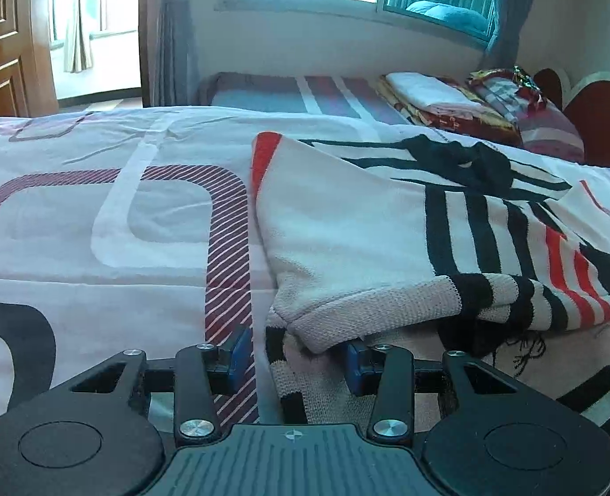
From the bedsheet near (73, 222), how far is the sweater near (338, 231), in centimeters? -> It's about 17.3 centimetres.
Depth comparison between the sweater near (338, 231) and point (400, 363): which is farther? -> My answer is the sweater near (338, 231).
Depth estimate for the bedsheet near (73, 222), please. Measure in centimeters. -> The camera is 18.1 centimetres from the bedsheet near (73, 222).
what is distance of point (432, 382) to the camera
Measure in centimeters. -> Roughly 9.0 centimetres from the viewpoint.
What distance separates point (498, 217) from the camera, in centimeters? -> Maybe 22.8 centimetres.
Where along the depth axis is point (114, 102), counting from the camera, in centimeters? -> 222.7 centimetres.
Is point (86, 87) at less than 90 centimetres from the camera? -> No.
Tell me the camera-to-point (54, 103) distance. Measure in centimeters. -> 134.5 centimetres, roughly.
